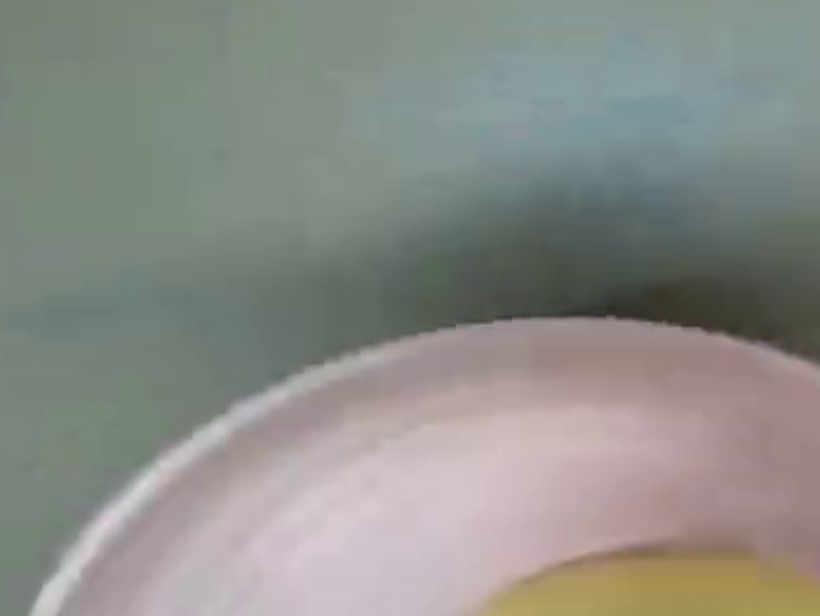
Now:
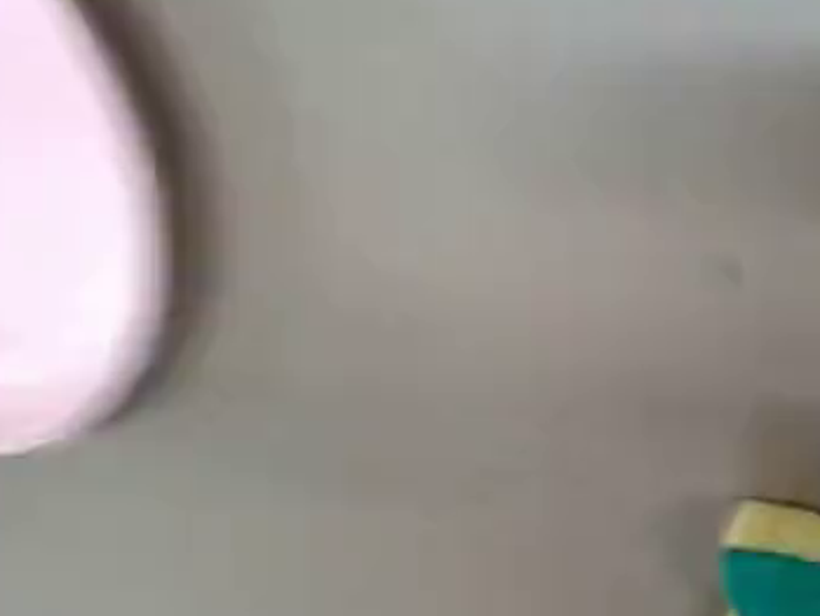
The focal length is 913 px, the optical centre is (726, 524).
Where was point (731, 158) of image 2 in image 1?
out of view
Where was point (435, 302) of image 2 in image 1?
out of view
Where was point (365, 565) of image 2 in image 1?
out of view
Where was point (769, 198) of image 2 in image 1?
out of view
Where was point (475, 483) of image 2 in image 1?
out of view
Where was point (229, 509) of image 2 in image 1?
out of view
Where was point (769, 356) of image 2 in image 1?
out of view
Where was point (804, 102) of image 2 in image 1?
out of view
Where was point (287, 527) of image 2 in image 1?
out of view
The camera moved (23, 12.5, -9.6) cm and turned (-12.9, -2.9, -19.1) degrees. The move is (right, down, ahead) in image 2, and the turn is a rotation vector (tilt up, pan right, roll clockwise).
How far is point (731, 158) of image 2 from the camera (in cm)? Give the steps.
Match in image 1: out of view, so can't triangulate
Depth by eye ≈ 26.4 cm
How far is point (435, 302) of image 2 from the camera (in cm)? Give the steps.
Match in image 1: out of view, so can't triangulate
Depth by eye ≈ 29.7 cm
